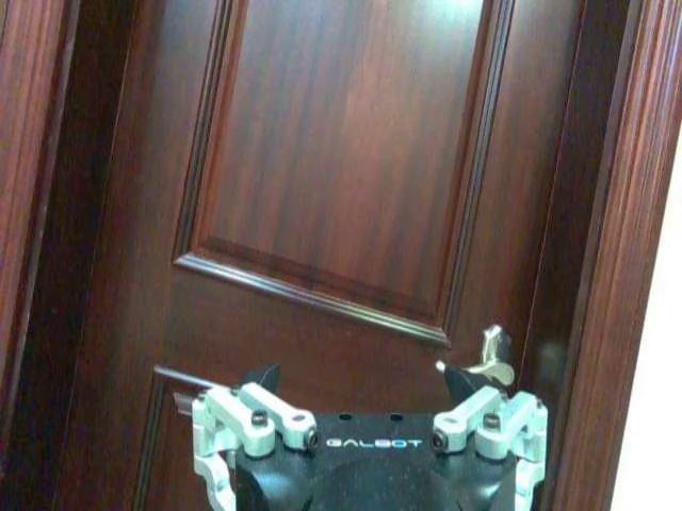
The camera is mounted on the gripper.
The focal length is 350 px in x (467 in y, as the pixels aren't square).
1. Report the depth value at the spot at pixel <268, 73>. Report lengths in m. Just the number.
0.519
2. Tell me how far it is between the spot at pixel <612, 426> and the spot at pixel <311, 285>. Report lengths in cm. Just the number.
41.3
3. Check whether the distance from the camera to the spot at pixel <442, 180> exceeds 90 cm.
no
